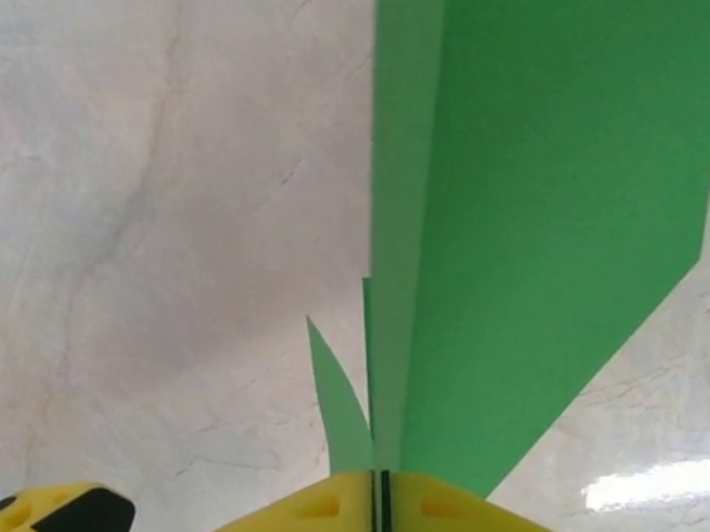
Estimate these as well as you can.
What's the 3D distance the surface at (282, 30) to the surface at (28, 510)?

18.4 centimetres

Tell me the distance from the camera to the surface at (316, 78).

25.3 centimetres

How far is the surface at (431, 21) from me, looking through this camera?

22.0 centimetres

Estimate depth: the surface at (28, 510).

20.7 centimetres

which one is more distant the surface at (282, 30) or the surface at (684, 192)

the surface at (282, 30)

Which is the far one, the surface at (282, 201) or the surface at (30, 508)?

the surface at (282, 201)

